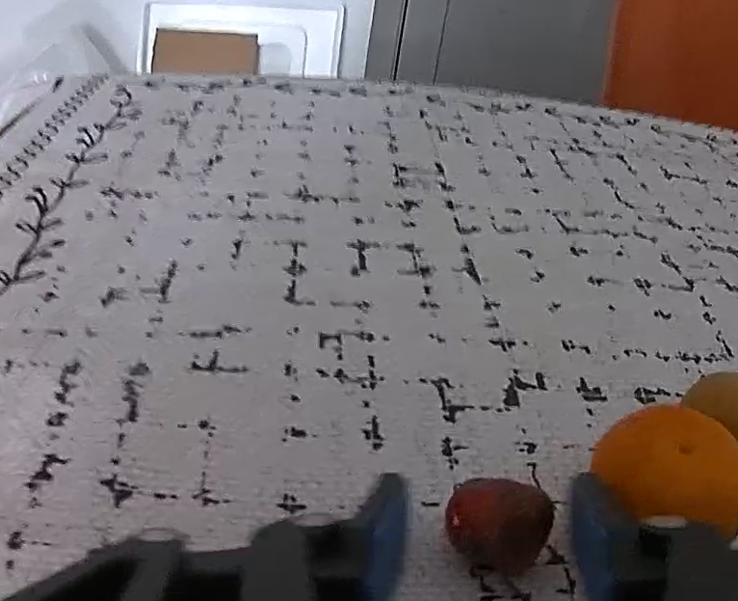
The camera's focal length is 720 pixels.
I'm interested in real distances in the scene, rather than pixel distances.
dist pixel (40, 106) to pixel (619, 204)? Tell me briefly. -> About 327 mm.
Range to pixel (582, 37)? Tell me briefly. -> Estimated at 1599 mm.
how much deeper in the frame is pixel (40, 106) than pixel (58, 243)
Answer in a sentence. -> Pixel (40, 106) sits 118 mm further back.
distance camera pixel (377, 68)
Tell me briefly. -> Roughly 1631 mm.
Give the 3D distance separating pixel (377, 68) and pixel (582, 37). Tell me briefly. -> Looks like 501 mm.
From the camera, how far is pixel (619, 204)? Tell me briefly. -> Roughly 330 mm.
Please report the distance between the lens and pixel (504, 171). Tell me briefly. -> 350 mm or so.
